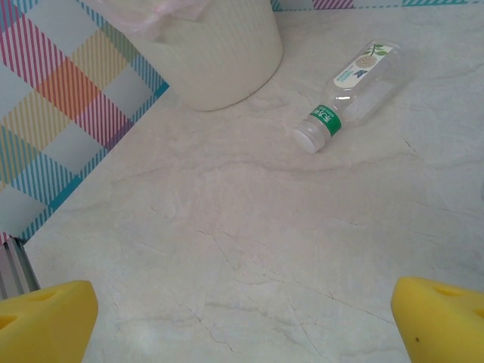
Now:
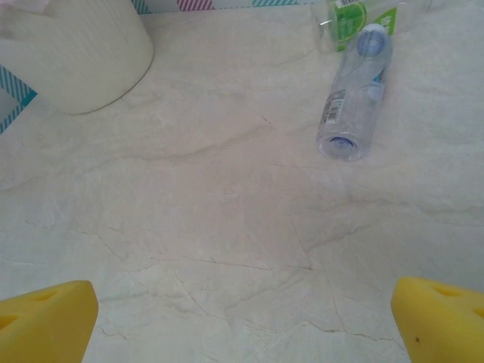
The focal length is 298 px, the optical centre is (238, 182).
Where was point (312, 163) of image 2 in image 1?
[469, 210]
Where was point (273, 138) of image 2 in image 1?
[417, 169]
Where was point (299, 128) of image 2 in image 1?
[453, 163]
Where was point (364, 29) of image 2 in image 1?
out of view
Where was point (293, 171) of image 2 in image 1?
[441, 214]
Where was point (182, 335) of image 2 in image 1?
out of view
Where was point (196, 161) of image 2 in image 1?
[320, 180]
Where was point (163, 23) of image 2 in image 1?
[295, 22]
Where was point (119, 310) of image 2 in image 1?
[228, 319]
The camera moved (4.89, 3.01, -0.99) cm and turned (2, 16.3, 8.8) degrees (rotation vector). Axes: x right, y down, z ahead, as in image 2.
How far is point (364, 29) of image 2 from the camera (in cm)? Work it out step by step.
Match in image 1: out of view, so can't triangulate
Depth by eye ≈ 36.0 cm
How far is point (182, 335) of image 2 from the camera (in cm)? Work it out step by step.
Match in image 1: out of view, so can't triangulate
Depth by eye ≈ 27.7 cm
